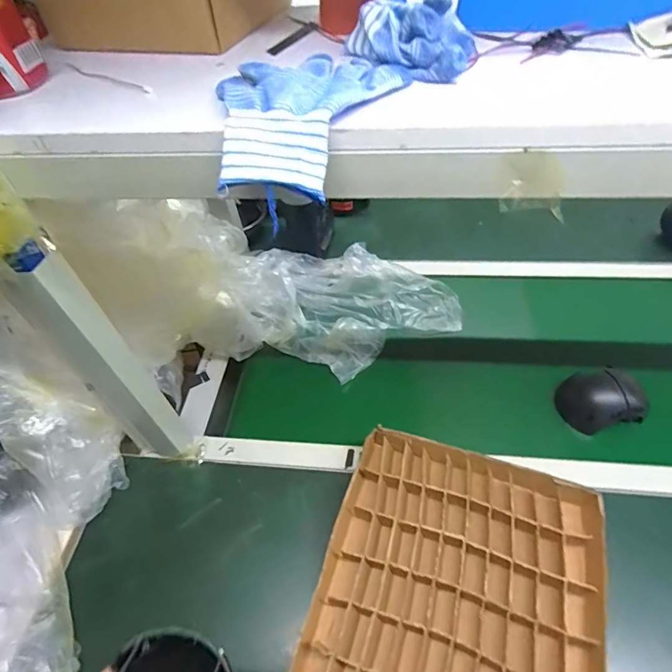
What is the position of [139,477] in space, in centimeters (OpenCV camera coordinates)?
(-31.1, 22.3, 69.2)

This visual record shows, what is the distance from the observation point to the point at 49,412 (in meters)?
0.62

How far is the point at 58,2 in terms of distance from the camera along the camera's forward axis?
0.50m

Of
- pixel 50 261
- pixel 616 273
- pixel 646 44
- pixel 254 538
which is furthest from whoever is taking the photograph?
pixel 616 273

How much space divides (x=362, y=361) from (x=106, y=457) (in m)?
0.44

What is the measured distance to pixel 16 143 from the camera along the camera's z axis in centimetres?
35.3

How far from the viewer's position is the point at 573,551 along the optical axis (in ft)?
1.87

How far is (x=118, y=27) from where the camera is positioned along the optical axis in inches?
21.64

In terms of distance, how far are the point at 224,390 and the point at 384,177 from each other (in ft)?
2.20

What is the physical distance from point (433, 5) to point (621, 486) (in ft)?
2.12

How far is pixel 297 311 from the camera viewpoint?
2.940ft

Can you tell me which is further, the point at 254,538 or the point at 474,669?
the point at 254,538

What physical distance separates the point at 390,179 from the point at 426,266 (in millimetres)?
668

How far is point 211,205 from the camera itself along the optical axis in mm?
809

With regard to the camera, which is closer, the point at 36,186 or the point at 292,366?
the point at 36,186

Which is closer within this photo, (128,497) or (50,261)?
(50,261)

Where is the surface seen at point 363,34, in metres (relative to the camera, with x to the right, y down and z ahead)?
(0.024, -0.263, 0.381)

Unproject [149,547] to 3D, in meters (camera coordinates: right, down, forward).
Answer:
(-0.267, 0.302, 0.626)

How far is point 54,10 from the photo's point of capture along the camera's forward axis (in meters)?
0.53

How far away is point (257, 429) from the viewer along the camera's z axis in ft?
2.65

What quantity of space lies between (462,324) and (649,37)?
0.54m

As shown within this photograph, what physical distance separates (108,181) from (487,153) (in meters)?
0.30

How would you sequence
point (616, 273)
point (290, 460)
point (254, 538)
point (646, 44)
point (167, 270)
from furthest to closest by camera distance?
point (616, 273)
point (167, 270)
point (290, 460)
point (254, 538)
point (646, 44)
